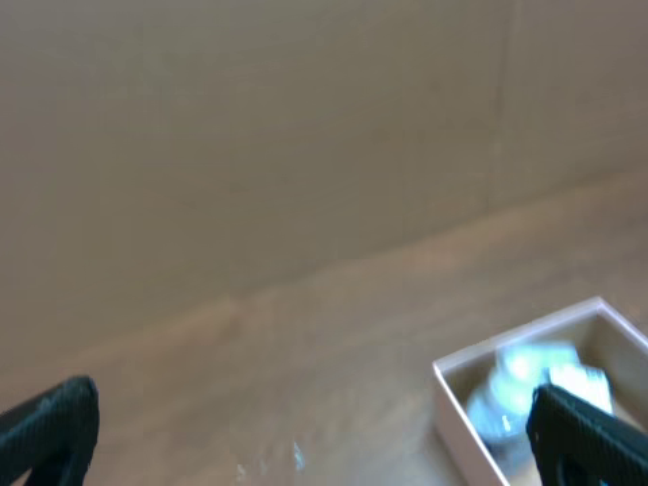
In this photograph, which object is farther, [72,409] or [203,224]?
[203,224]

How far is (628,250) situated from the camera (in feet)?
2.05

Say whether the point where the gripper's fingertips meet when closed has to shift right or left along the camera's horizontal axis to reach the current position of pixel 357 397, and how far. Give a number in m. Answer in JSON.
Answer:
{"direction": "right", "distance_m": 0.043}

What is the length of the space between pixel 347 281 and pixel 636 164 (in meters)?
0.52

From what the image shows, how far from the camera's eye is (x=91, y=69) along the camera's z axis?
0.43 m

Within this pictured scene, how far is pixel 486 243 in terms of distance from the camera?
691 millimetres

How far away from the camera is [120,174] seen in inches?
19.80

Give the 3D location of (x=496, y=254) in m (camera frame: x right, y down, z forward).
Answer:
(0.261, 0.018, 0.668)

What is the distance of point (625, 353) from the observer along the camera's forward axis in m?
0.43

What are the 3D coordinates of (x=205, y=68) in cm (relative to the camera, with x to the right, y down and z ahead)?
(-12.5, -18.4, 46.0)

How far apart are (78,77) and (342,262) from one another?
42.1 centimetres

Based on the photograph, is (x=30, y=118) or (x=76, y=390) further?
(x=30, y=118)

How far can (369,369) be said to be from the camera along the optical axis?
1.844 ft

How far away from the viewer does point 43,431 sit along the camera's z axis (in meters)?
0.07

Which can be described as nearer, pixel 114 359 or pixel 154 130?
pixel 154 130

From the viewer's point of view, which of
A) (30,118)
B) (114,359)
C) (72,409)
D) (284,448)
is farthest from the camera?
(114,359)

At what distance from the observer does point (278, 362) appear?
0.59 metres

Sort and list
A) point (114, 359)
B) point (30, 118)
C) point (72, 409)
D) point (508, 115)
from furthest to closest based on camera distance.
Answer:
point (114, 359) → point (508, 115) → point (30, 118) → point (72, 409)

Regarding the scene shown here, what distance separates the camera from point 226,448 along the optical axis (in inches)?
20.16

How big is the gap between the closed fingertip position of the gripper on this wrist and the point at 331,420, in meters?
0.46

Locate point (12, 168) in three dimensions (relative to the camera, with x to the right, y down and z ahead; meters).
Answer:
(-0.336, -0.081, 0.464)

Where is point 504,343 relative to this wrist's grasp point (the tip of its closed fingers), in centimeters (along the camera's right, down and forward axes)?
(17.4, 6.2, 32.4)

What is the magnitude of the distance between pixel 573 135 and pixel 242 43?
1.652 feet

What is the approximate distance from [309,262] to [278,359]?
0.15 meters

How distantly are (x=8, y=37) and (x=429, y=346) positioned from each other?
563mm

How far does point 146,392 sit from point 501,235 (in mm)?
577

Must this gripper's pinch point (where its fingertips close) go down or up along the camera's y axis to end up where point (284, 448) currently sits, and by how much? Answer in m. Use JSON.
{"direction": "down", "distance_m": 0.203}
